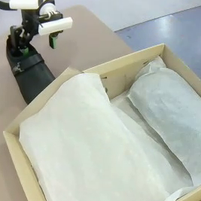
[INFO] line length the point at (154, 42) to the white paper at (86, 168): 2.035 m
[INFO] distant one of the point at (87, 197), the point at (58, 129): The point at (58, 129)
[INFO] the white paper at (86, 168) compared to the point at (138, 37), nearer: The white paper at (86, 168)
